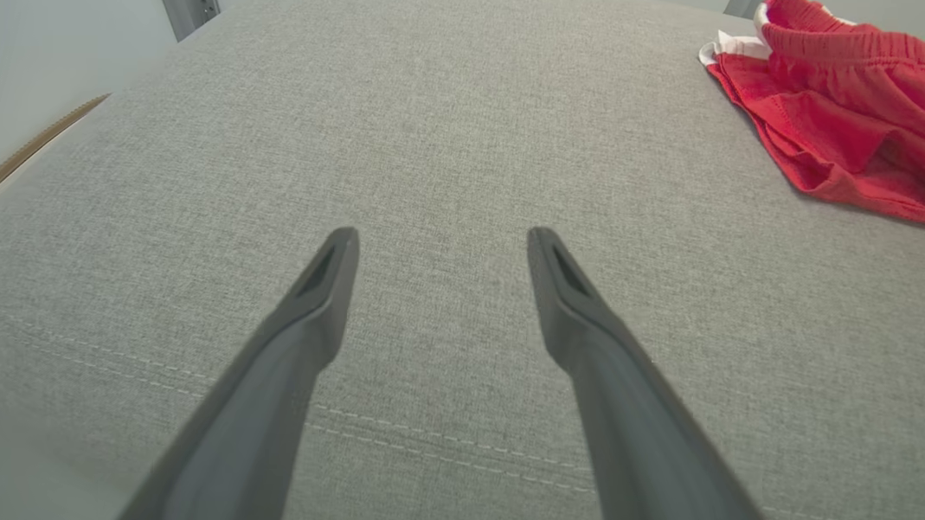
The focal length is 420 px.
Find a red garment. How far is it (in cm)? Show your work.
Position in the image: (845, 126)
Endpoints: (820, 199), (881, 30)
Size in the image = sqrt((881 - 820)^2 + (199 - 30)^2) = 180 px
True size ≈ 9.5 cm
Distance = focal length * true size / size in the image = 420 * 9.5 / 180 = 22.2 cm
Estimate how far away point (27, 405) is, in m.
0.187
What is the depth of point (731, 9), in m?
0.688
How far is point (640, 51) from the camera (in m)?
0.319
